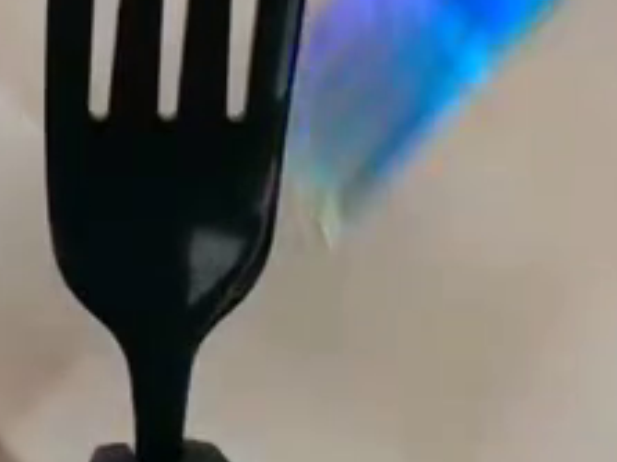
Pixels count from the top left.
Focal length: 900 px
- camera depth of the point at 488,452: 16.3 centimetres
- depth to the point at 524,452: 16.4 centimetres
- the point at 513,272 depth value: 16.2 centimetres
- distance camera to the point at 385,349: 15.8 centimetres
